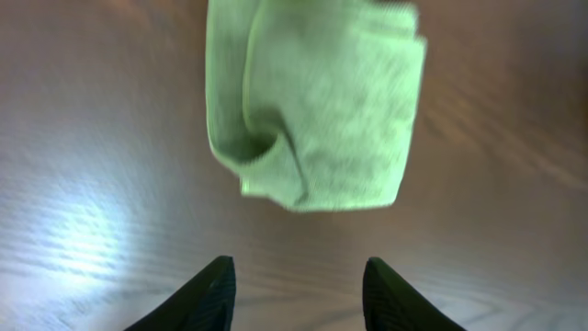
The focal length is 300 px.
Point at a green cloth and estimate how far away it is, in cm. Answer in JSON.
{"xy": [315, 61], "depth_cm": 21.6}
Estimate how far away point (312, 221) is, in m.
0.263
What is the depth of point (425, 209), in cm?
30.9
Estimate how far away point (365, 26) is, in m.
0.224
